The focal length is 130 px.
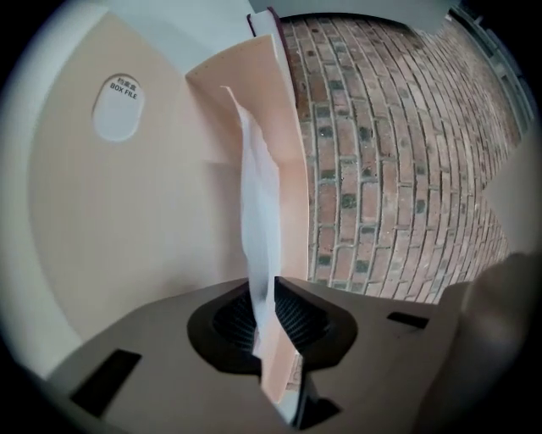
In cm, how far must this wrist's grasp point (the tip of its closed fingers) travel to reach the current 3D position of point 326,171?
32.6

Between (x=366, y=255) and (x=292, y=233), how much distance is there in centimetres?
27.0

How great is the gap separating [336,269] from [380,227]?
0.185 m

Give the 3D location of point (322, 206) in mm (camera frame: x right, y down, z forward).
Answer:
(152, -29, 354)

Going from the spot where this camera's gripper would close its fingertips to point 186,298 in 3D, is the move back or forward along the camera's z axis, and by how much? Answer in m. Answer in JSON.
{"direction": "back", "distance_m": 0.047}

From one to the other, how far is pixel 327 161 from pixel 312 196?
0.109m

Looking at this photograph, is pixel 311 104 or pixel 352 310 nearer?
pixel 352 310

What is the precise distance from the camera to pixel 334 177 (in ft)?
1.084

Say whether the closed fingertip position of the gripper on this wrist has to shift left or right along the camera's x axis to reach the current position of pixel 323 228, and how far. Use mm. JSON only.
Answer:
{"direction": "right", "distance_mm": 153}

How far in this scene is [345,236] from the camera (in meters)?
0.343

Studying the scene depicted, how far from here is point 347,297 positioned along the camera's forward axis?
0.209 ft

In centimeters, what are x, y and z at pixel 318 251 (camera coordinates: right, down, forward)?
(15.3, 10.9, 37.5)

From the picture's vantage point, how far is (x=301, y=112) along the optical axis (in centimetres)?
32.5

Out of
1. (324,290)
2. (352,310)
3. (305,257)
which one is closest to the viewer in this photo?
(352,310)

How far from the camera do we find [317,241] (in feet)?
1.221

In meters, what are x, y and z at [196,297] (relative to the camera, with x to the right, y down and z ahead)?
(-0.046, 0.051, 0.065)

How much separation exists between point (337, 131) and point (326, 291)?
15.96 inches

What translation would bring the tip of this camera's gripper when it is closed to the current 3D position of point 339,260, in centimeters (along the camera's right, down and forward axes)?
(20.8, 8.5, 24.8)

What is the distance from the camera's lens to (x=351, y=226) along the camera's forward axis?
1.097 ft

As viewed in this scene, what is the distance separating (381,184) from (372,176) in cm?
3.5

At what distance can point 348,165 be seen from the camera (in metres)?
0.312

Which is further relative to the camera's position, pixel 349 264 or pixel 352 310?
pixel 349 264

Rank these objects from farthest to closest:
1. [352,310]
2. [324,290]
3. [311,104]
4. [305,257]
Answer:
[311,104]
[305,257]
[324,290]
[352,310]

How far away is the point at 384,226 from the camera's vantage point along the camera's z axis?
30.1 centimetres

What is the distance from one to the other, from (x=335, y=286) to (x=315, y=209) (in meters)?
0.269
